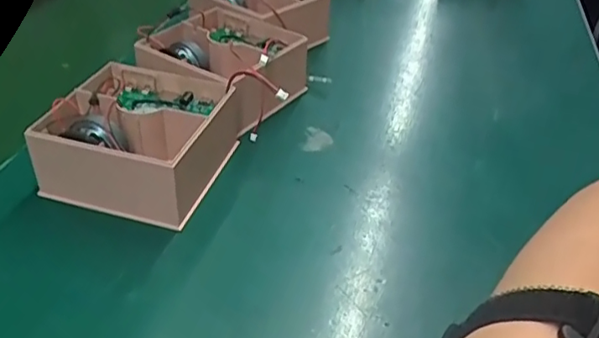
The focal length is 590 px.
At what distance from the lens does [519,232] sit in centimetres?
38.3

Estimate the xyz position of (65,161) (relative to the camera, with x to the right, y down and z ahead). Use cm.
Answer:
(-14.1, -0.5, 35.2)

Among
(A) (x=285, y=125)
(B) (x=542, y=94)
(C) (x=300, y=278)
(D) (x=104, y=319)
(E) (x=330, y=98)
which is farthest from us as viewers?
(B) (x=542, y=94)

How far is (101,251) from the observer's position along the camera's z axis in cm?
34.8

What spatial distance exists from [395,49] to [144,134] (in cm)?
31.2

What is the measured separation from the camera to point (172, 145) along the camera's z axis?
0.393m

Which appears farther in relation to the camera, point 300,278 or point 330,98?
point 330,98

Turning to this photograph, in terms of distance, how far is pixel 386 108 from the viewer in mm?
512

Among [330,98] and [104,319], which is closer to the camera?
[104,319]

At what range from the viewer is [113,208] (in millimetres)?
367

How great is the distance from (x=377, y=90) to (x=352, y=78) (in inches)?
1.13

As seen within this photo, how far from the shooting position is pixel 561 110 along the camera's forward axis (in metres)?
0.623

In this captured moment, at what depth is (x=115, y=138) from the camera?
14.51 inches

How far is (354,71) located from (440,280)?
10.92 inches

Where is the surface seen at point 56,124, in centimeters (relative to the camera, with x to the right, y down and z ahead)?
(-15.3, -2.8, 36.9)

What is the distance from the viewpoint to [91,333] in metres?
0.301

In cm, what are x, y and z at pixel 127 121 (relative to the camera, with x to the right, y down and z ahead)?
(-11.2, -3.1, 38.1)

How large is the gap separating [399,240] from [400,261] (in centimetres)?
1.7

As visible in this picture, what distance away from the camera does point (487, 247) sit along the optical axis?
1.210 feet

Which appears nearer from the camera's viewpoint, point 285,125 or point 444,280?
point 444,280

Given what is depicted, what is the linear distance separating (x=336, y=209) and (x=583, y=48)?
1.268 feet

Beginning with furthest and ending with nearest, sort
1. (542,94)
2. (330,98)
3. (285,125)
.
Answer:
(542,94) → (330,98) → (285,125)

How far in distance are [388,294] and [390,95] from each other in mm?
243
